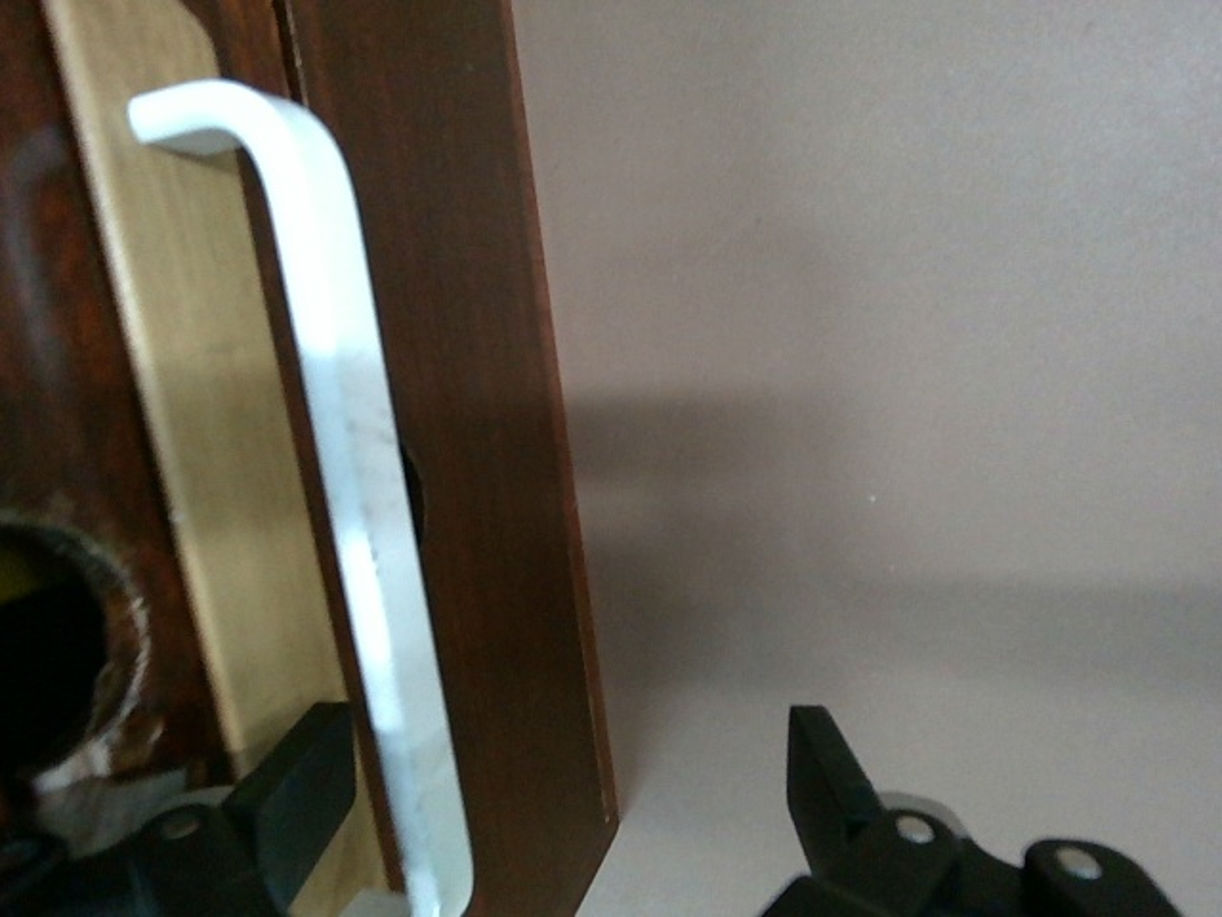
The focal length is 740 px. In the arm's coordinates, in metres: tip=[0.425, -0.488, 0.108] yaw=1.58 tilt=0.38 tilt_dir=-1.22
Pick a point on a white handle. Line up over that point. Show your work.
White handle: at (210, 115)
Going straight down, the gripper lands at: (700, 571)
Error right in the picture ≈ -0.037 m
Error up in the picture ≈ 0.125 m
Picture right, in the arm's axes = (cos(yaw), sin(yaw)) = (cos(1.58), sin(1.58)) = (-0.009, 1.000)
Picture up, in the arm's axes = (-sin(yaw), cos(yaw)) = (-1.000, -0.009)
Move = error right * picture right + error up * picture up = -0.037 * (-0.009, 1.000) + 0.125 * (-1.000, -0.009) = (-0.125, -0.038) m
Target = tip + move = (0.425, -0.488) + (-0.125, -0.038) = (0.300, -0.526) m
Length of the move = sqrt((-0.125)^2 + (-0.038)^2) = 0.131 m
Lined up already (within 0.02 m)? 0.131 >= 0.02, so no
